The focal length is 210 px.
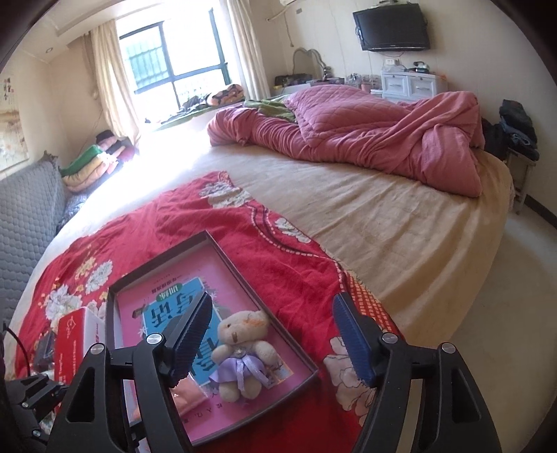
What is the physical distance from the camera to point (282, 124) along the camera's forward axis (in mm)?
745

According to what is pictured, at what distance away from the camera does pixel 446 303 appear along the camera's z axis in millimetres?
202

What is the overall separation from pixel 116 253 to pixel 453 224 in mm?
747

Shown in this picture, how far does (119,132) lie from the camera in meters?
1.845

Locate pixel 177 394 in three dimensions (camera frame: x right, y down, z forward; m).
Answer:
(-0.101, 0.162, 0.163)

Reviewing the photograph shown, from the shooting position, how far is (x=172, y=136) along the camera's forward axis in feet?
7.794

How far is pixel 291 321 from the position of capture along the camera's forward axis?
0.736ft

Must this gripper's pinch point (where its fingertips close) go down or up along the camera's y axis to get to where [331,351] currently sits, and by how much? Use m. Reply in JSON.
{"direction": "down", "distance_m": 0.075}

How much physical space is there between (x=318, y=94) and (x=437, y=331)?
973 mm

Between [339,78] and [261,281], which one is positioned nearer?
[261,281]

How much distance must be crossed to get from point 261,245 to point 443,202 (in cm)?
37.8

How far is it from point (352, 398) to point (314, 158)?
58.8 centimetres

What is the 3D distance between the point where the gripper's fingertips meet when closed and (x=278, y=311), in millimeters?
123

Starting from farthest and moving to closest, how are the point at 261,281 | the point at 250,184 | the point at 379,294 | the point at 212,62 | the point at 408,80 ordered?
1. the point at 212,62
2. the point at 408,80
3. the point at 250,184
4. the point at 261,281
5. the point at 379,294

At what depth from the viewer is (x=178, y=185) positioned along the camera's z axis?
708 millimetres

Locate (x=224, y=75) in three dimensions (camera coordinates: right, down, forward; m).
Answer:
(-0.857, -2.779, 2.810)

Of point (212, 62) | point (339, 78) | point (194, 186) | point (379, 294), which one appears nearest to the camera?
point (379, 294)

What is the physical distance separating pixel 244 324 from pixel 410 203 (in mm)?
365

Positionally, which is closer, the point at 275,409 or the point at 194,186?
the point at 275,409

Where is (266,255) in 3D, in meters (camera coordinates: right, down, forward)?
(-0.013, 0.026, 0.327)

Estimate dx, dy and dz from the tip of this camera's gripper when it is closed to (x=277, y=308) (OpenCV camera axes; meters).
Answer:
(0.003, 0.046, 0.118)

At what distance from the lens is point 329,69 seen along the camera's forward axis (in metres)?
2.049

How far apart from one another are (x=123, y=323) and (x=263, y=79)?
3161mm

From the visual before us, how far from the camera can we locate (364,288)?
0.785 feet

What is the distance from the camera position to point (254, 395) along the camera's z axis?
151 millimetres

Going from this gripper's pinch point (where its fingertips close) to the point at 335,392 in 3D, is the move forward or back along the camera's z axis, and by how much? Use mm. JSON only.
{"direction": "forward", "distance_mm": 27}

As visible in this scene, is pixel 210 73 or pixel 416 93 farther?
pixel 210 73
